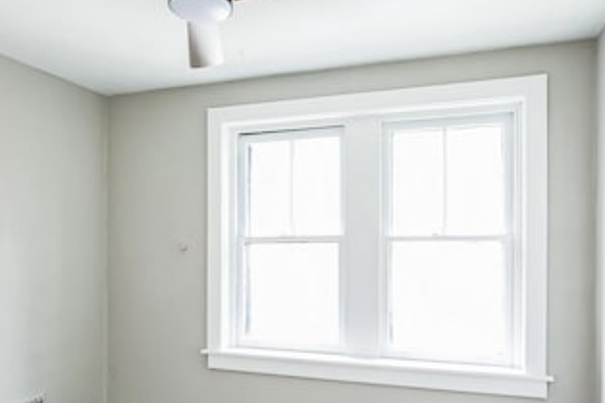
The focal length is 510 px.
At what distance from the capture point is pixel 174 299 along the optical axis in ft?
10.6

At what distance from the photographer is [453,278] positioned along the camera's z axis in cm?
285

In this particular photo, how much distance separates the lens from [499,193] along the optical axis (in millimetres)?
2812

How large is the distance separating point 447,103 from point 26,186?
7.75 ft

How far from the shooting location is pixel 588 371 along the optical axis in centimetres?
247

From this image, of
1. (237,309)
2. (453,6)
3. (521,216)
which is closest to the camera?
(453,6)

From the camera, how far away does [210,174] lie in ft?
10.5

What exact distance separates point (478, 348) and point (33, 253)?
2558 millimetres

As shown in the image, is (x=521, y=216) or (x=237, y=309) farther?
(x=237, y=309)

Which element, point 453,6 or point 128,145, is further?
point 128,145

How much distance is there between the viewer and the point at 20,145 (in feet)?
9.30

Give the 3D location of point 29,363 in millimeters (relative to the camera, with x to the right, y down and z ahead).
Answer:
(-1554, 927, 2798)

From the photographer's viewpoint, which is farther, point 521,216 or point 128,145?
point 128,145

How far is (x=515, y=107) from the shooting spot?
9.15ft

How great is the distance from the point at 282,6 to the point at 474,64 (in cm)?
112

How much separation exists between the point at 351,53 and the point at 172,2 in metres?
1.38

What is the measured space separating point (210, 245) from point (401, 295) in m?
1.21

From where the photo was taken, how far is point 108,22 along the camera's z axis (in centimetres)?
239

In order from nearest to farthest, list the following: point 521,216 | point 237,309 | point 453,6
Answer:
point 453,6 → point 521,216 → point 237,309

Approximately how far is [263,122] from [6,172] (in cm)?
145

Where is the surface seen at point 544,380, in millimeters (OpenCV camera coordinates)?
(1203, 903, 2505)

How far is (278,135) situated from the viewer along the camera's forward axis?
326 centimetres

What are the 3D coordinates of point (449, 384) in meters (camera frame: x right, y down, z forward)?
(0.77, 0.98, 2.64)
